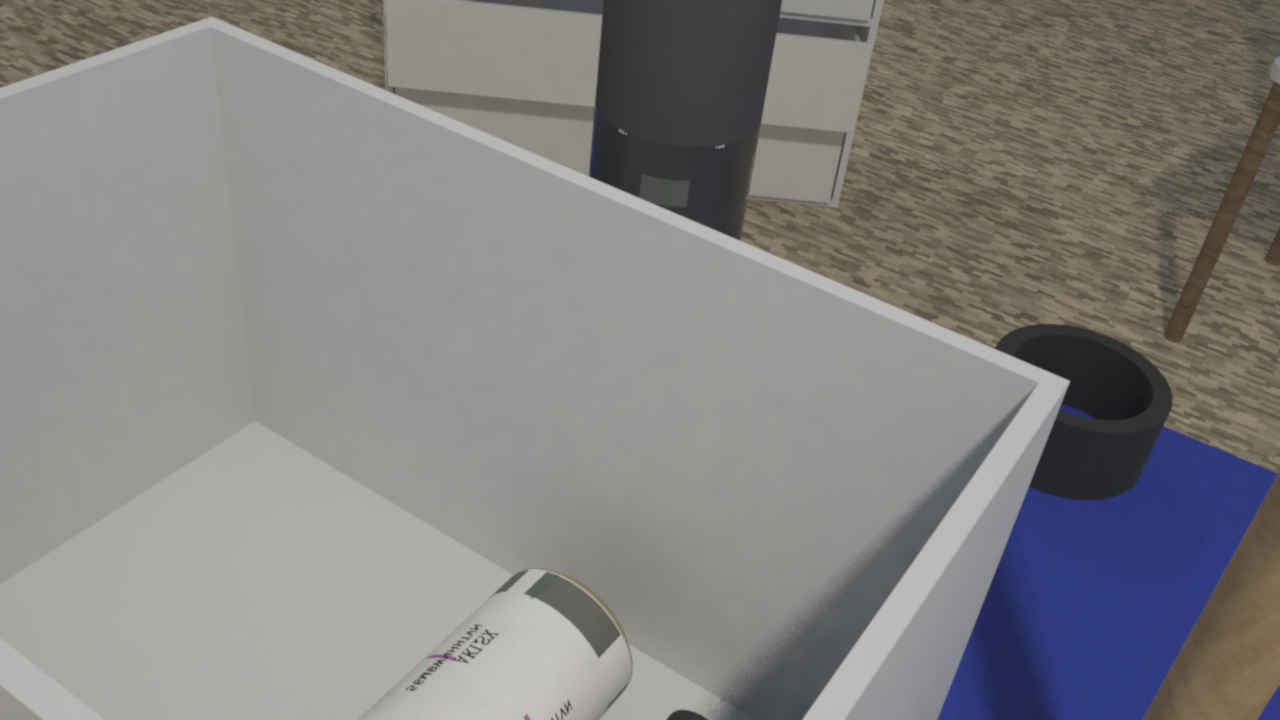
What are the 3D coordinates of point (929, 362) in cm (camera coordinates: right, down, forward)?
(9.3, 0.1, 39.8)

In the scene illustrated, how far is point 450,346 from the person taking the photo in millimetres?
532

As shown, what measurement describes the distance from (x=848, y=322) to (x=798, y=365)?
28 mm

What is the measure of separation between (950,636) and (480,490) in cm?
24.7

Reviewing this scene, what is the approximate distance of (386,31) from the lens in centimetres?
201.0

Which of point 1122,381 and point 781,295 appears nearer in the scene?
point 781,295

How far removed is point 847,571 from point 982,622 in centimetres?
16.6

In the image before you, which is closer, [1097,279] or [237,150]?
[237,150]

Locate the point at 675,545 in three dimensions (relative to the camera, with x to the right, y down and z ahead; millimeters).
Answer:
(15, 76, 510)

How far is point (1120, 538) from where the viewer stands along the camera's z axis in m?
0.652

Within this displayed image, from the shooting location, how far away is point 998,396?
0.390 metres

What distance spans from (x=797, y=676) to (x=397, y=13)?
1619 mm

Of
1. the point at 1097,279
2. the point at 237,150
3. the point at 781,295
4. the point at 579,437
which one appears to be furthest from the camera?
the point at 1097,279

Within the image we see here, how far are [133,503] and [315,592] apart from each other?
10.8cm

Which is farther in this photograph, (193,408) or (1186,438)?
(1186,438)

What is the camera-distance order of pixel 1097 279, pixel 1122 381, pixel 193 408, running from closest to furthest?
1. pixel 193 408
2. pixel 1122 381
3. pixel 1097 279

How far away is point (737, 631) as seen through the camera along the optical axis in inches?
20.21

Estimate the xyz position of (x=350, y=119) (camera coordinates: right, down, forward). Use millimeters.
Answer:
(-116, -97, 500)

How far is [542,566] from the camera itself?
0.569 meters

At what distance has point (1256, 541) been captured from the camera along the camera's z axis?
0.357m

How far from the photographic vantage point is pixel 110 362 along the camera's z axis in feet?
1.813

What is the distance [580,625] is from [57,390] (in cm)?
24.9

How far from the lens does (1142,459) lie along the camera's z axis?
0.670 metres
